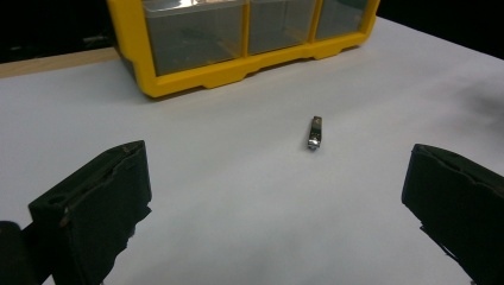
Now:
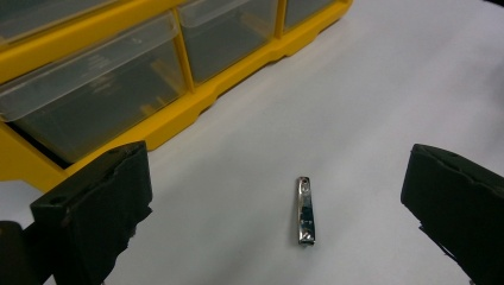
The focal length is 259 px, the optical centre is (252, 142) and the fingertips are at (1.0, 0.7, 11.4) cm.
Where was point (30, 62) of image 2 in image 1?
out of view
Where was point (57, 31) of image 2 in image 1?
out of view
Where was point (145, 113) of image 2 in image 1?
[210, 60]
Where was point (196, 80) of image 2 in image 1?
[249, 50]
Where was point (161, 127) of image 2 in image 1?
[220, 70]
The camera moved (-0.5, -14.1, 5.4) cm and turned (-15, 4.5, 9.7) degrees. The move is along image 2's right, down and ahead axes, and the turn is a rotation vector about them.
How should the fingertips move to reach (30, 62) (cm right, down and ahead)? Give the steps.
In image 1: out of view, so can't triangulate
Estimated depth ≈ 13.3 cm
Right of the camera = (x − centre x) × depth / focal length = (30 − 252) × 13.3 / 259 = -11.4 cm
Down from the camera = (y − centre y) × depth / focal length = (62 − 142) × 13.3 / 259 = -4.1 cm
From the fingertips = (right, down, depth) − fingertips = (-11.4, -4.1, 13.3) − (1.0, 0.7, 11.4) = (-12.4, -4.8, 1.9) cm
If I closed now, would that point be between the fingertips? no
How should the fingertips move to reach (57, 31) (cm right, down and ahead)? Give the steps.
In image 1: out of view, so can't triangulate
Estimated depth ≈ 13.6 cm
Right of the camera = (x − centre x) × depth / focal length = (57 − 252) × 13.6 / 259 = -10.2 cm
Down from the camera = (y − centre y) × depth / focal length = (31 − 142) × 13.6 / 259 = -5.8 cm
From the fingertips = (right, down, depth) − fingertips = (-10.2, -5.8, 13.6) − (1.0, 0.7, 11.4) = (-11.2, -6.5, 2.2) cm
If I closed now, would that point be between the fingertips? no
